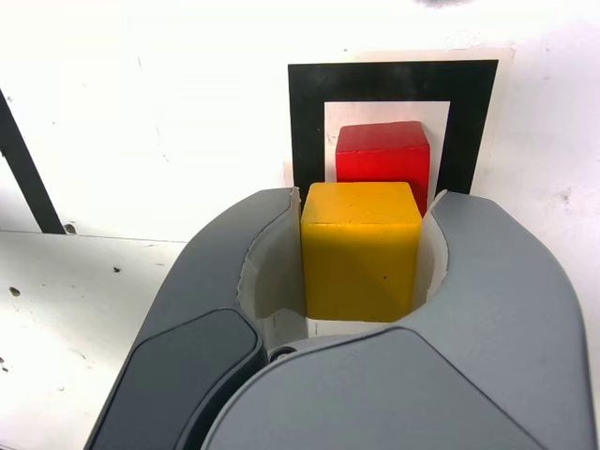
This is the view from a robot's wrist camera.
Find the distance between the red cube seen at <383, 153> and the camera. 153mm
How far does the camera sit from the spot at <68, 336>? 326mm
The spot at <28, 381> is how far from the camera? 380mm
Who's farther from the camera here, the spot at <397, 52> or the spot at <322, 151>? The spot at <322, 151>
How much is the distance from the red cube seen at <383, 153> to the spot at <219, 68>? 96mm
